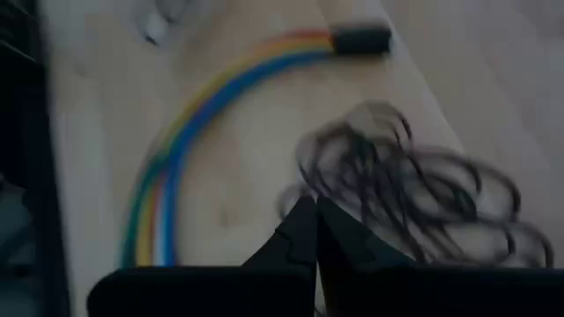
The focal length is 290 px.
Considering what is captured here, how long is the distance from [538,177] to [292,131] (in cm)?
14.7

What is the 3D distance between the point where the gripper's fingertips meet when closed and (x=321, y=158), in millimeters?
71

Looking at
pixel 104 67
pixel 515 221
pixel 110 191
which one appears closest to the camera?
pixel 515 221

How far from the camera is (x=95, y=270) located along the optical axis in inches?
6.56

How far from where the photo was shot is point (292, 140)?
0.181 metres

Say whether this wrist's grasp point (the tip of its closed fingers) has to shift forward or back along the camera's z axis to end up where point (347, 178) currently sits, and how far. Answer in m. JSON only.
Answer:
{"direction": "forward", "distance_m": 0.063}

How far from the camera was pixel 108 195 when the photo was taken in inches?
7.05

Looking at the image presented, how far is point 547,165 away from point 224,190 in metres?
0.193

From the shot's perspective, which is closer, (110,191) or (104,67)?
(110,191)

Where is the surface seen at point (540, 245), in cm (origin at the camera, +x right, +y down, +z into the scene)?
(14.0, 4.7, 15.5)

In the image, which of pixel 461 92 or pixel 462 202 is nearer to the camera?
pixel 462 202

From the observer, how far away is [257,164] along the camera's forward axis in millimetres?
178

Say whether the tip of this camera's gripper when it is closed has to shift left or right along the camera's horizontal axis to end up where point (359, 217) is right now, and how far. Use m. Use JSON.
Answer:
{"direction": "right", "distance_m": 0.033}

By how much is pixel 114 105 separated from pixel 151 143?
0.139 feet

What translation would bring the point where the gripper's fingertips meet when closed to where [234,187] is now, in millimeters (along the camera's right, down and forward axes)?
(-41, -2, 66)

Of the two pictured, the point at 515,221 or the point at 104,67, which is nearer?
the point at 515,221

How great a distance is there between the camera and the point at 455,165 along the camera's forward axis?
0.557 feet

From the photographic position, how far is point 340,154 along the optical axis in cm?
17.7

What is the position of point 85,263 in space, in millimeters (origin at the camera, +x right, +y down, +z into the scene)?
(-118, 62, 168)

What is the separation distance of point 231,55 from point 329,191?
4.61 inches

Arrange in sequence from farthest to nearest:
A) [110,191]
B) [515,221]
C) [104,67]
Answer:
[104,67] → [110,191] → [515,221]

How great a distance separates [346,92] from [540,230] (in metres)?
0.134

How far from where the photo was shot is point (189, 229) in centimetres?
17.0

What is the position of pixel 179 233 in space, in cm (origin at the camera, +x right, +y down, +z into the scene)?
(-6.2, 4.4, 16.9)

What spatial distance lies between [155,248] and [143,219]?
0.062 ft

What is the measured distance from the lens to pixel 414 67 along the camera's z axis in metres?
0.190

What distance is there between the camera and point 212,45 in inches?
8.10
